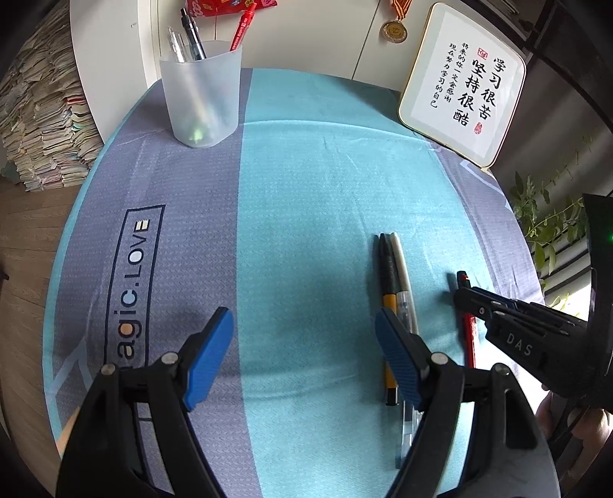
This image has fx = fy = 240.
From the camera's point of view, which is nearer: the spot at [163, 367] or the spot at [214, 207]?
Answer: The nearer one is the spot at [163, 367].
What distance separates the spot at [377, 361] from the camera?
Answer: Depth: 14.5 centimeters.
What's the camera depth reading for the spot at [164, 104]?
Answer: The spot at [164, 104] sits about 22.8 centimeters away.
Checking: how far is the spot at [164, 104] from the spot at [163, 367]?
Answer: Around 32.2 centimeters.
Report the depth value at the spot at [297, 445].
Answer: 11.0 centimeters from the camera.
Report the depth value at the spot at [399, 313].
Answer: 15.8 centimeters, roughly.
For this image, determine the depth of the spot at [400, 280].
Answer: The spot at [400, 280] sits about 16.8 centimeters away.
